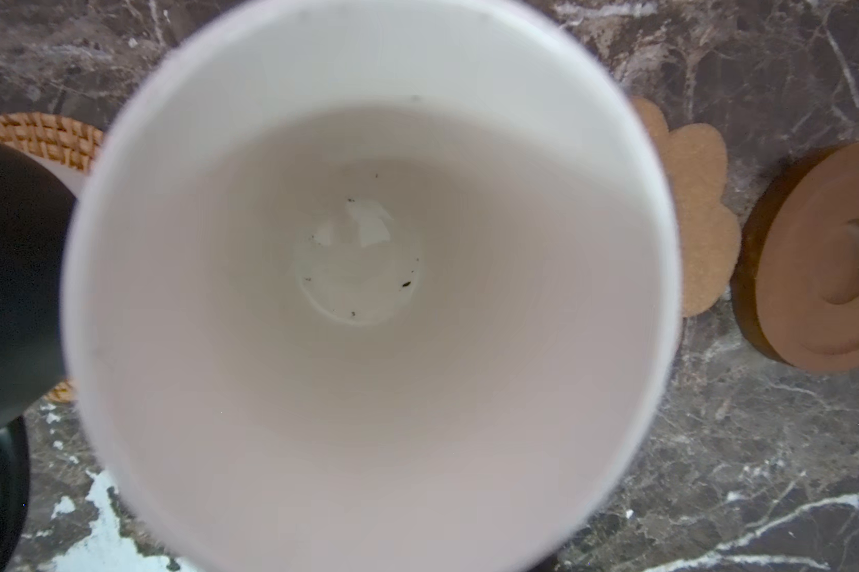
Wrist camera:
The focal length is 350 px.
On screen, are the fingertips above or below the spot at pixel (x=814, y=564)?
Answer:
above
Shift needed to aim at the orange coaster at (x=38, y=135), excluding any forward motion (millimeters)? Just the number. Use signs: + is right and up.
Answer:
-127, +78
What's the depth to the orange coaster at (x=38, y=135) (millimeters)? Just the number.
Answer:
130
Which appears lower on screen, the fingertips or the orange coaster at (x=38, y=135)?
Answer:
the fingertips
